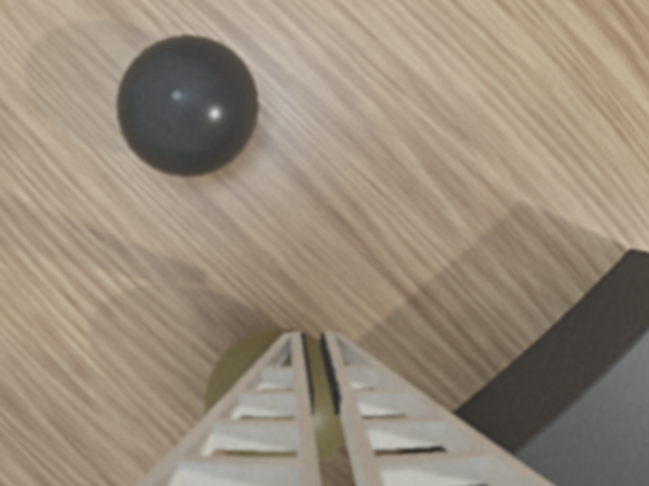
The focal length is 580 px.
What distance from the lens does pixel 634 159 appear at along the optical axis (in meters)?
0.190

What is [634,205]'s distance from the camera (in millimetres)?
191

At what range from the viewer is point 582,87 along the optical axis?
0.607 feet

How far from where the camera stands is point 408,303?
186mm

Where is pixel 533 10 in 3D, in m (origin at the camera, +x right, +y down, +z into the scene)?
(0.073, -0.077, 0.181)

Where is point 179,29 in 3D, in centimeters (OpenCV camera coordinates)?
(-4.5, -6.7, 17.0)

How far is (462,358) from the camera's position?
190mm

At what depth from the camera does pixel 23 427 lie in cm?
17.8

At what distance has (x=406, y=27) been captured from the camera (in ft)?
0.581

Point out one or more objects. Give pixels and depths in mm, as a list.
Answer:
- box [594,425]: 150 mm
- ball [188,106]: 135 mm

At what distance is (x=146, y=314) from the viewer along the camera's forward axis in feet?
0.585

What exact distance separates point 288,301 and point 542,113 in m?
0.105
